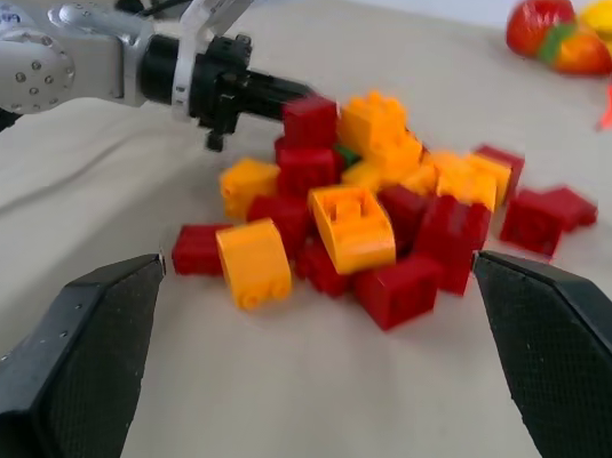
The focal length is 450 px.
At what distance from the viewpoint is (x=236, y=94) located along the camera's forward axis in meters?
0.309

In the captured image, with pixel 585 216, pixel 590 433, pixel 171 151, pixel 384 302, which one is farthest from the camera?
pixel 171 151

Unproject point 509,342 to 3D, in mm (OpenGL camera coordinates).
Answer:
(39, -22, -87)

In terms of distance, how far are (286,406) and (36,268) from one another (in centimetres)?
17.7

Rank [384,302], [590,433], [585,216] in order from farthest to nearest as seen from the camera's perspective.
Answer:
[585,216] → [384,302] → [590,433]

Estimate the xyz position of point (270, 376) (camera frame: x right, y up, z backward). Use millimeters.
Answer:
(-16, -67, -202)

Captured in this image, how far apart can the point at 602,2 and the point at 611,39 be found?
5.1cm

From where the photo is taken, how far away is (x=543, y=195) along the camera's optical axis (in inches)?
10.79

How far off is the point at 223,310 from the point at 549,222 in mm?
184

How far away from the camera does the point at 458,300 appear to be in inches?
9.25

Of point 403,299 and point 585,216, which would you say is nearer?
point 403,299

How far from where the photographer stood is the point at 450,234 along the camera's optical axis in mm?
221

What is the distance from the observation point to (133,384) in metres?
0.081

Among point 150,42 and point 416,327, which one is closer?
point 416,327

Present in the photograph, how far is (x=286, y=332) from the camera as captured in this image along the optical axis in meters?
0.222

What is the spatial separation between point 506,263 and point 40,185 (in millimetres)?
345

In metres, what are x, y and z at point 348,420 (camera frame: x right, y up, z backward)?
(0.017, -0.078, -0.182)

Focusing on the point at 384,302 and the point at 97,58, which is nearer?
the point at 384,302

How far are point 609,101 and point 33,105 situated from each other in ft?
1.605

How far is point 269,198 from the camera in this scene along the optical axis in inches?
10.38

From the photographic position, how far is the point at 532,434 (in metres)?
0.079

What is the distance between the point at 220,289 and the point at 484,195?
0.154 m

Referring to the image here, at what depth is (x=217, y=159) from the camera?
0.361m
